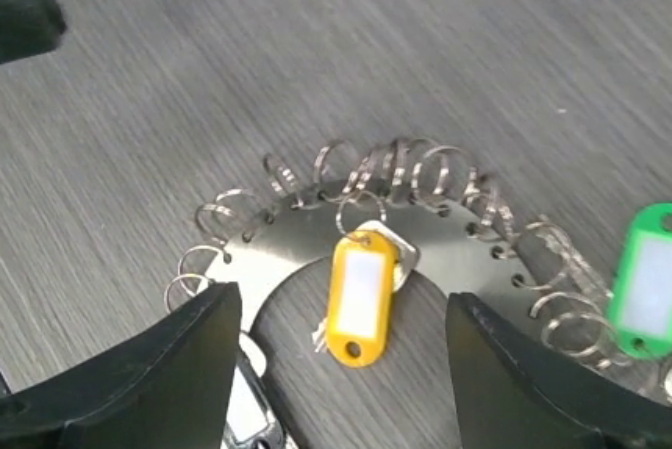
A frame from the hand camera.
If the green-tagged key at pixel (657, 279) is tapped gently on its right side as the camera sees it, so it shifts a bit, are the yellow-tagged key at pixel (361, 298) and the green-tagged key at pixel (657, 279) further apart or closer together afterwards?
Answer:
Closer together.
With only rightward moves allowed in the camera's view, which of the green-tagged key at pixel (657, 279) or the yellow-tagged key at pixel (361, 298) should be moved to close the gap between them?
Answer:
The yellow-tagged key.
